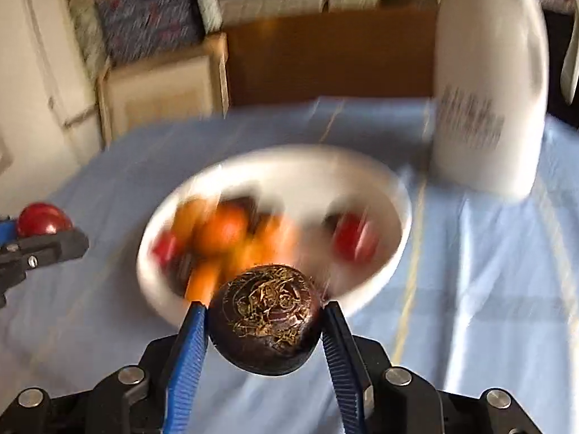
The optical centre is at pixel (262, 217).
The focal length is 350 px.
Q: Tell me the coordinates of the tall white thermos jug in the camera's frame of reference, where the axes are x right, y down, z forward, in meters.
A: (0.211, -0.186, 0.237)
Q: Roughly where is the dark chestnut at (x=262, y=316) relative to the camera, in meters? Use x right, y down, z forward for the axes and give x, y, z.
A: (-0.001, 0.030, 0.110)
